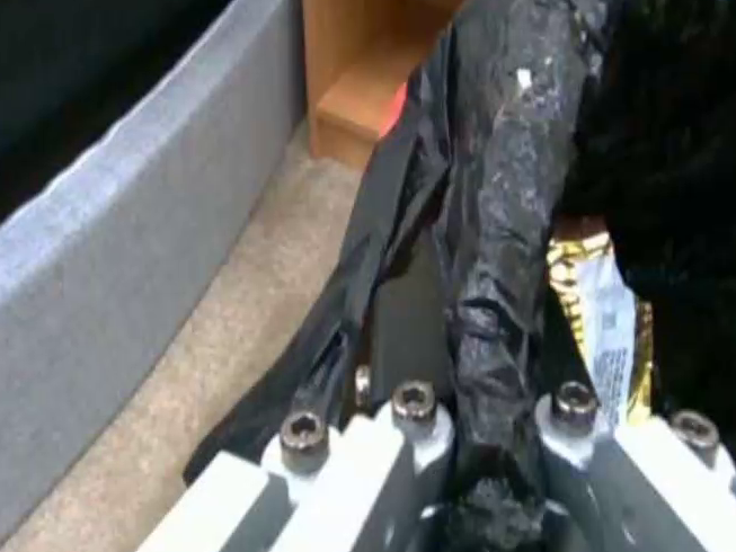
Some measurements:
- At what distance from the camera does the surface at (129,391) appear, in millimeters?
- 565 millimeters.
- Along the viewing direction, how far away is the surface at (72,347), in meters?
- 0.487 meters.
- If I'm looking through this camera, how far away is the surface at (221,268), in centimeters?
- 66.8 centimeters.
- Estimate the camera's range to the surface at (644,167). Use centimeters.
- 20.5 centimeters.
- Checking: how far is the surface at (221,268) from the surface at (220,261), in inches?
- 0.4 inches.
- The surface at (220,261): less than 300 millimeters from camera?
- No.
